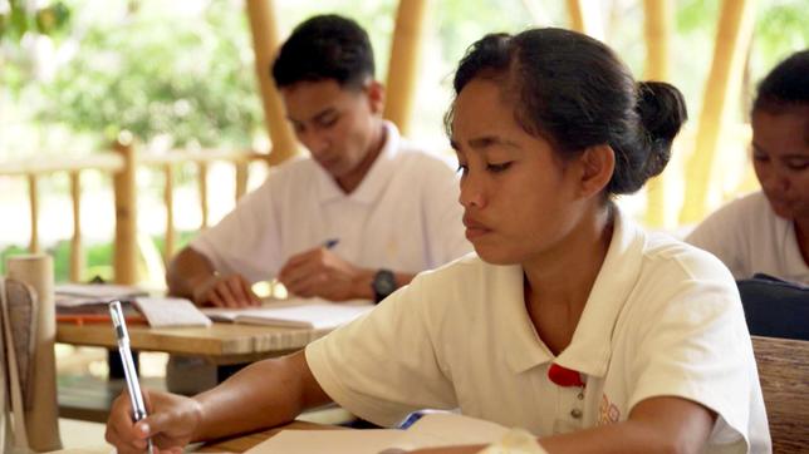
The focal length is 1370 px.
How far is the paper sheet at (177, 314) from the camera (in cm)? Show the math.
Endpoints: (134, 301), (212, 323)
Real span ~ 15.6 cm
Span in pixels = sqrt((212 - 134)**2 + (323 - 301)**2) = 81 px
Distance from the camera = focal length * real span / span in pixels = 1370 * 15.6 / 81 = 263.9 cm
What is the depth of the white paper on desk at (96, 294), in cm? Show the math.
Endpoints: (54, 294), (149, 294)
Real span ~ 20.7 cm
Span in pixels = 149 - 54 = 95 px
Distance from the camera = focal length * real span / span in pixels = 1370 * 20.7 / 95 = 298.5 cm
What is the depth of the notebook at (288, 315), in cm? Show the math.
Endpoints: (203, 310), (369, 310)
Real span ~ 32.7 cm
Span in pixels = 369 - 203 = 166 px
Distance from the camera = focal length * real span / span in pixels = 1370 * 32.7 / 166 = 269.9 cm
